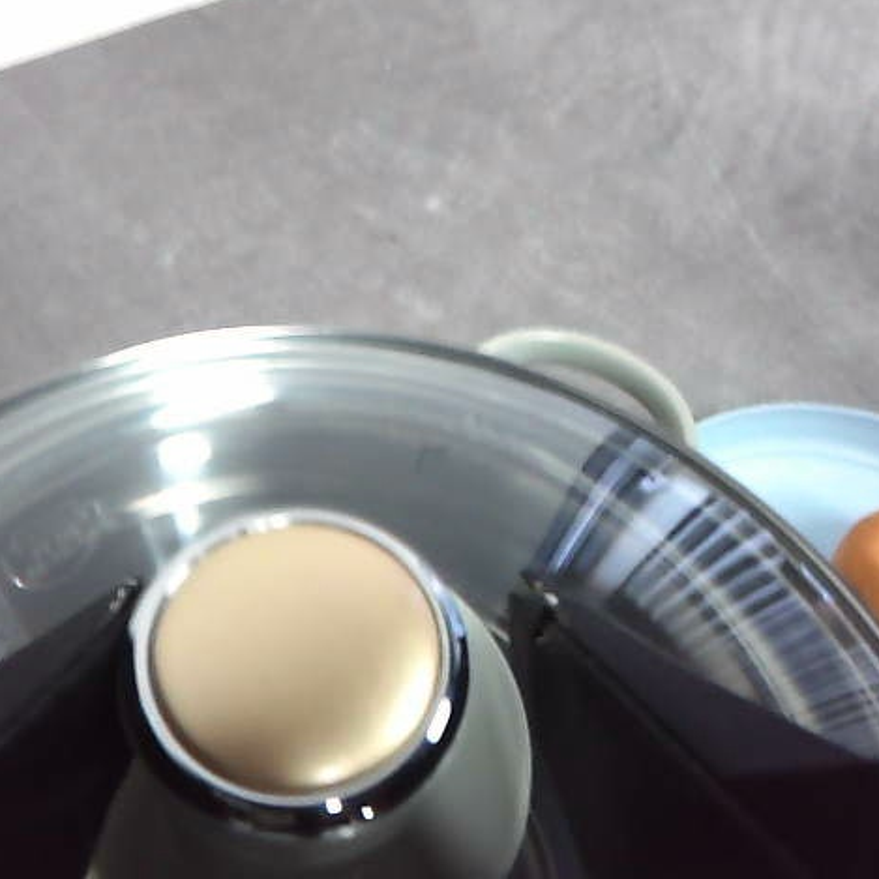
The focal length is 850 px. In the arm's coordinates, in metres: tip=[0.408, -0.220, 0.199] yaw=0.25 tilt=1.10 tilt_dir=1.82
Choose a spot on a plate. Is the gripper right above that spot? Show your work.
Plate: pixel (829, 465)
Going straight down, the gripper lands at: (332, 602)
Offset right in the image ≈ 0.214 m
Offset up in the image ≈ 0.167 m
Image right, in the arm's axes = (cos(yaw), sin(yaw)) = (cos(0.25), sin(0.25)) = (0.969, 0.247)
Image up, in the arm's axes = (-sin(yaw), cos(yaw)) = (-0.247, 0.969)
Move = offset right × image right + offset up × image up = 0.214 × (0.969, 0.247) + 0.167 × (-0.247, 0.969) = (0.166, 0.215) m
Target = tip + move = (0.408, -0.220) + (0.166, 0.215) = (0.574, -0.005) m
Length of the move = √(0.166² + 0.215²) = 0.272 m
Lined up (within 0.02 m)? 0.272 ≥ 0.02, so no
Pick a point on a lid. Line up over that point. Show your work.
Lid: pixel (66, 493)
Going straight down, the gripper lands at: (332, 602)
Offset right in the image ≈ -0.068 m
Offset up in the image ≈ 0.065 m
Image right, in the arm's axes = (cos(yaw), sin(yaw)) = (cos(0.25), sin(0.25)) = (0.969, 0.247)
Image up, in the arm's axes = (-sin(yaw), cos(yaw)) = (-0.247, 0.969)
Move = offset right × image right + offset up × image up = -0.068 × (0.969, 0.247) + 0.065 × (-0.247, 0.969) = (-0.082, 0.046) m
Target = tip + move = (0.408, -0.220) + (-0.082, 0.046) = (0.326, -0.174) m
Length of the move = √((-0.082)² + 0.046²) = 0.094 m
Lined up to begin with (within 0.02 m)? 0.094 ≥ 0.02, so no
